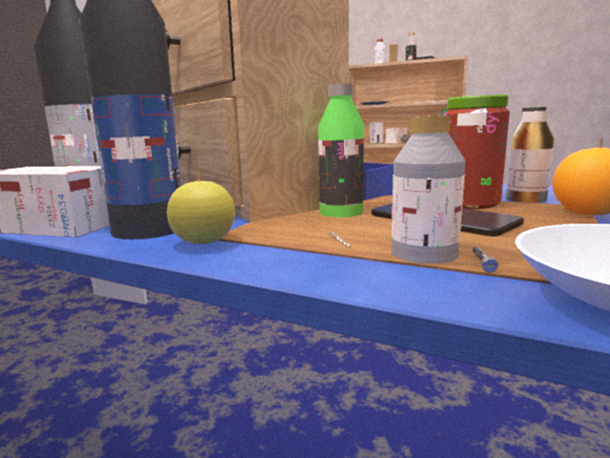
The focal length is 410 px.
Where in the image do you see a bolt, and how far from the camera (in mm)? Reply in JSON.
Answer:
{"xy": [486, 261], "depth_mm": 326}

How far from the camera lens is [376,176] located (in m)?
0.633

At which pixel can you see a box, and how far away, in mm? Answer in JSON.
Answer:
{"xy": [44, 200], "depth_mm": 464}

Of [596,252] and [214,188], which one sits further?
[214,188]

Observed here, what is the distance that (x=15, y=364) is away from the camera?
4.240ft

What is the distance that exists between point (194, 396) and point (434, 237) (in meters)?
1.006

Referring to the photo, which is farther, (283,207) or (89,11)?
(283,207)

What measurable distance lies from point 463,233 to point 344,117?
188 mm

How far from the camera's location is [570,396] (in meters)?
1.140

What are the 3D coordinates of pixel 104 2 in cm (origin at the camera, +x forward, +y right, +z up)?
(39.5, -19.9, 22.4)

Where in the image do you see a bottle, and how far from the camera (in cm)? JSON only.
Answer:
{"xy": [531, 159], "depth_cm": 55.9}

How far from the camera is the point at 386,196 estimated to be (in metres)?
0.652

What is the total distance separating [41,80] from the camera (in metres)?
0.526

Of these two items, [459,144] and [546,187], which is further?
[546,187]

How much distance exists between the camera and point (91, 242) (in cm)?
44.3

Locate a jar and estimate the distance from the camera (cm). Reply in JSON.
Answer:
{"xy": [480, 145], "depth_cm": 51.9}

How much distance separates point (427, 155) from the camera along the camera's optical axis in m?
0.332

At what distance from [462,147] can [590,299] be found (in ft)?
1.042

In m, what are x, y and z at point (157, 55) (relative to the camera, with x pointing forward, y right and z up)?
(0.427, -0.156, 0.183)

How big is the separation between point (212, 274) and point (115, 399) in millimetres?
1004

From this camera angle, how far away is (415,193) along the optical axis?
339 mm
